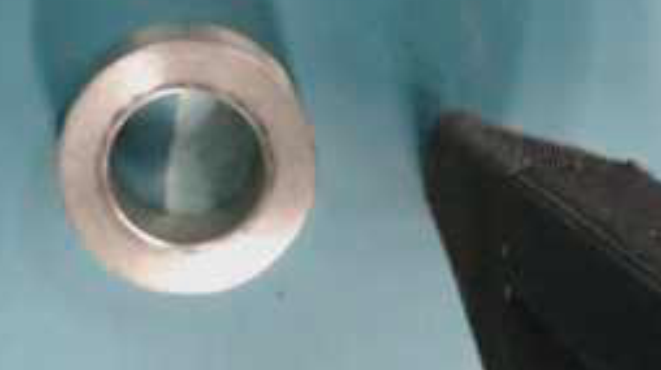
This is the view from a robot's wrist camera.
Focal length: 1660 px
The physical width of the little round silvery metal washer comes out to 25 millimetres.
From the lens, the little round silvery metal washer is about 157 millimetres away.
